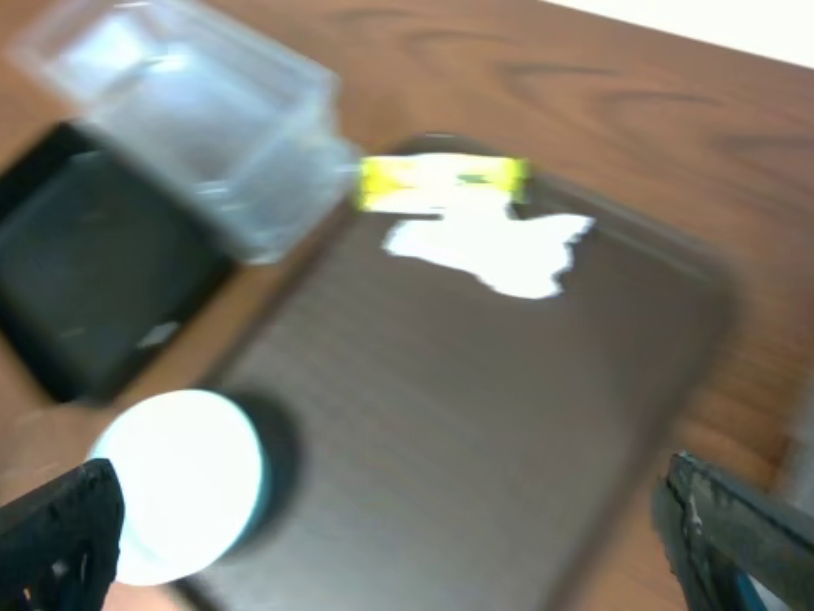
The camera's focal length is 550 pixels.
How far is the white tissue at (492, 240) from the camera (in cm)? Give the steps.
Actual size ≈ 12.2 cm
Edges: (422, 220), (572, 263)
Apparent size = √((572 − 422)² + (263 − 220)²) = 156 px
Distance from the camera = focal length × actual size / apparent size = 550 × 12.2 / 156 = 43.0 cm
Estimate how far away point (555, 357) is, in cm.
39.3
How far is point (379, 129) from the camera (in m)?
0.516
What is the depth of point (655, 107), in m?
0.466
